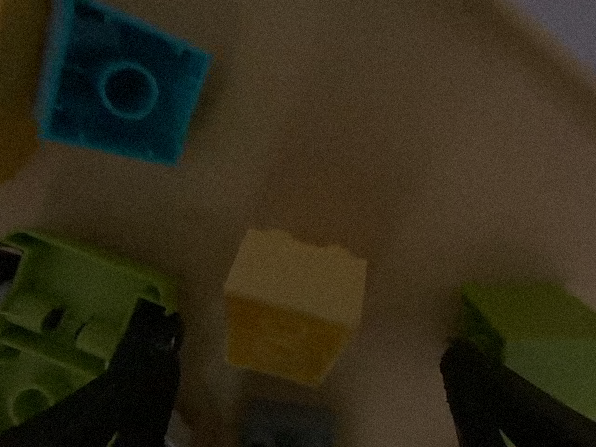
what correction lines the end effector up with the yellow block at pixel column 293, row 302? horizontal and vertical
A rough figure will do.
0.00 m left and 0.02 m up.
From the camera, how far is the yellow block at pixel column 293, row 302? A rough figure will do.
0.09 m.
